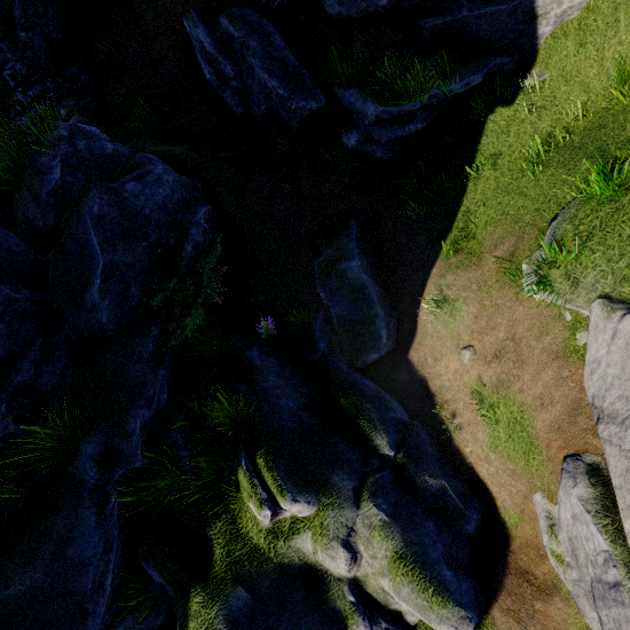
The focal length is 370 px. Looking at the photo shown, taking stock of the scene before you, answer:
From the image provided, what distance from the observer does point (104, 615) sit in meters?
5.61

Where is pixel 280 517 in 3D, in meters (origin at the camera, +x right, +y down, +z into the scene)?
(-0.52, 3.17, 5.83)

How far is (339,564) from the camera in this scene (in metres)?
5.65

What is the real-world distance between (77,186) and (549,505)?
10417 mm

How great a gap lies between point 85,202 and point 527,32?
342 inches

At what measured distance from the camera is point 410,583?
535cm

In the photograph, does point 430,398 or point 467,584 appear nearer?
point 467,584

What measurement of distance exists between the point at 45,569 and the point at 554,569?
24.0ft

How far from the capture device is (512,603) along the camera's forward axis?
548 cm

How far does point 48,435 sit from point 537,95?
10.4 metres

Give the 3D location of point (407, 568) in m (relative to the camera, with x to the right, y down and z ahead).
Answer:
(1.38, 3.74, 5.37)

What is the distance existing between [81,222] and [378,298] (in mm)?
5940

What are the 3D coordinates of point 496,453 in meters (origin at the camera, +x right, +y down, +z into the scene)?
(3.18, 2.40, 6.23)

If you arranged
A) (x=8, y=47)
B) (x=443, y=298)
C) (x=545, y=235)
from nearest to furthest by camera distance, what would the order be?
1. (x=545, y=235)
2. (x=443, y=298)
3. (x=8, y=47)

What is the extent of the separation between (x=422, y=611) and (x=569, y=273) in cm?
530

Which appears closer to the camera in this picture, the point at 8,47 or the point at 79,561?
the point at 79,561

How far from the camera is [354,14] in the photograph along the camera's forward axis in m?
7.82

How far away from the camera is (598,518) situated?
12.2 feet

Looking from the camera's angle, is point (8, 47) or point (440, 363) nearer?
point (440, 363)

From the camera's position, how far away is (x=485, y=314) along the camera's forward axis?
6337 millimetres

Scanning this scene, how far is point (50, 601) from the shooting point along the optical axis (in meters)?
5.37

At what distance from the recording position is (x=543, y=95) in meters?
6.52

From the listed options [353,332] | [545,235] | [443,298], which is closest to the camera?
[545,235]
